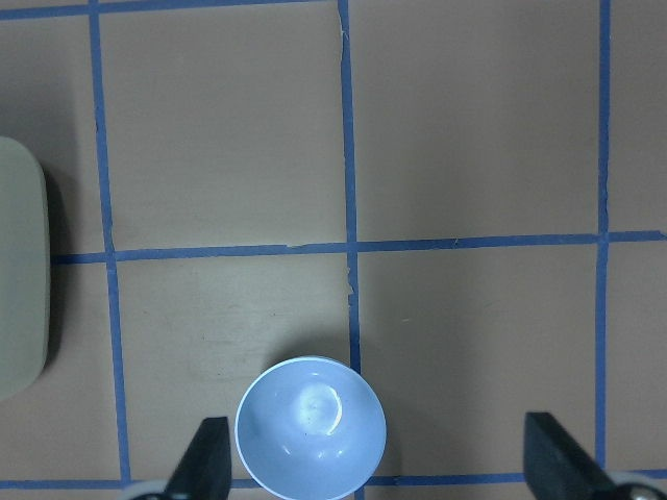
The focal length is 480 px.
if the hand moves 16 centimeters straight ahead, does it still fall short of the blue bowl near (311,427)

Yes.

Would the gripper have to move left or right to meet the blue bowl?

Left.

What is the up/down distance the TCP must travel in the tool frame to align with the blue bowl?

15.7 centimeters down.

